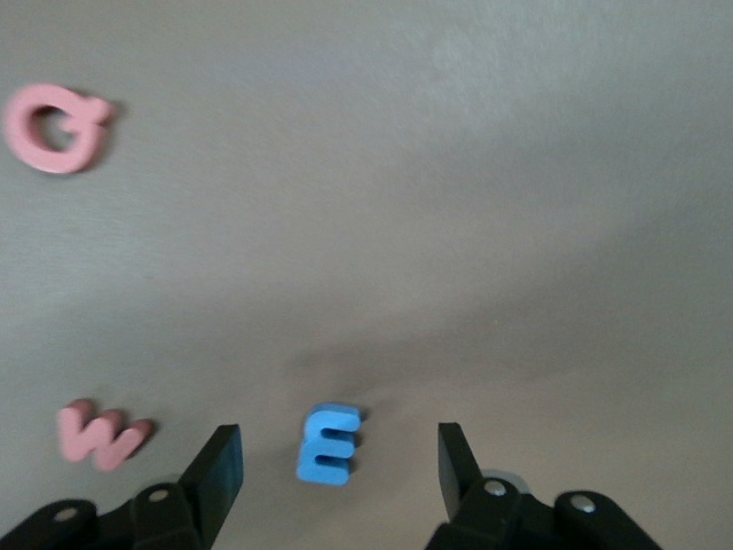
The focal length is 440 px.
How far is it from the fingertips to the rounded red letter @ column 52, row 126? (in inches)
6.5 inches.

